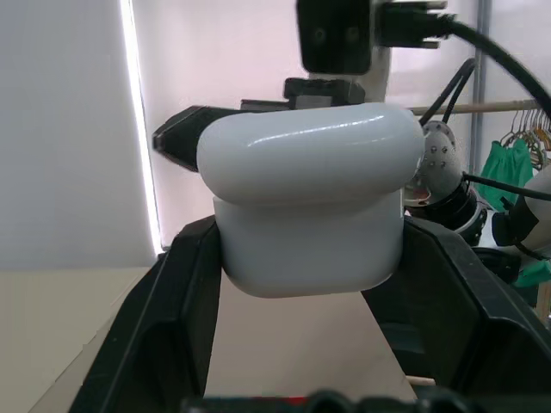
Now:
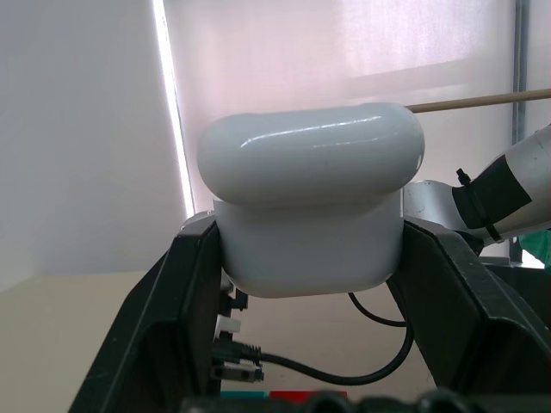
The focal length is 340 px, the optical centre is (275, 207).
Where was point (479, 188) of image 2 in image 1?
moved
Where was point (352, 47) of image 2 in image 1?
hidden
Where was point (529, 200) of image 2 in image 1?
moved
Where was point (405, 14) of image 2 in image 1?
hidden
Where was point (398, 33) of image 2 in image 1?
hidden
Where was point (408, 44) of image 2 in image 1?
hidden
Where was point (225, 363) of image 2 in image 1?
hidden
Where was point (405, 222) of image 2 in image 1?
on the gripper
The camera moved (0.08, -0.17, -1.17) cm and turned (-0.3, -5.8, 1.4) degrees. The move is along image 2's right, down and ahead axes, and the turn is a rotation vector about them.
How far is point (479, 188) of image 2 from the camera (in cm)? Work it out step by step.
Same point in image 1: it moved, so can't triangulate
Estimated depth ≈ 28.9 cm
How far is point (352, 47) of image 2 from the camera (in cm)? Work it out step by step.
Same point in image 1: hidden, so can't triangulate
Estimated depth ≈ 96.9 cm
